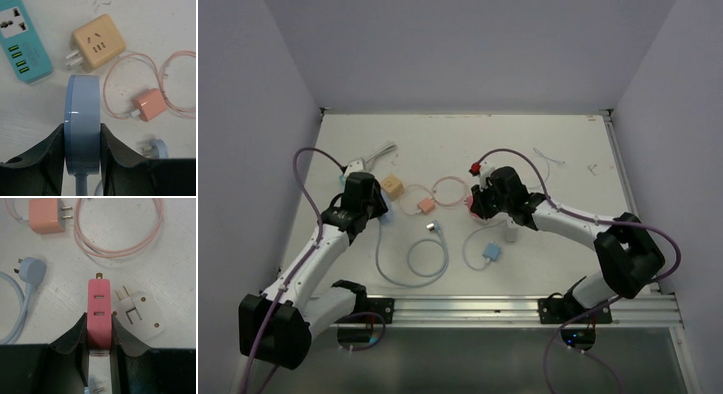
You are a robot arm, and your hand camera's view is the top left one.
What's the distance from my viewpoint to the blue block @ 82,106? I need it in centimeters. 12.1 centimeters
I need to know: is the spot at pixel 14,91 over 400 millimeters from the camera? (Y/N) N
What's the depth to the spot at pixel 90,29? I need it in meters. 0.202 meters
